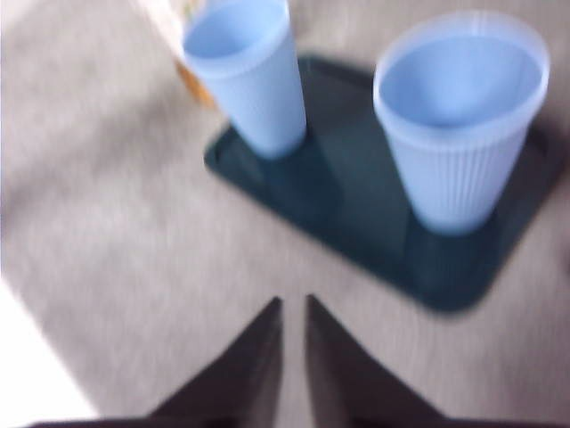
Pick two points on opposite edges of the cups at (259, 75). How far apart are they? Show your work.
Physical span ~ 7.2 cm
Edge pixels: (204, 85), (298, 69)
Span in the image = sqrt((298 - 204)**2 + (85 - 69)**2) = 95 px
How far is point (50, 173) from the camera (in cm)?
44.9
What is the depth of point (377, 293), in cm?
27.8
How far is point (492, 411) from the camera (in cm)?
22.6
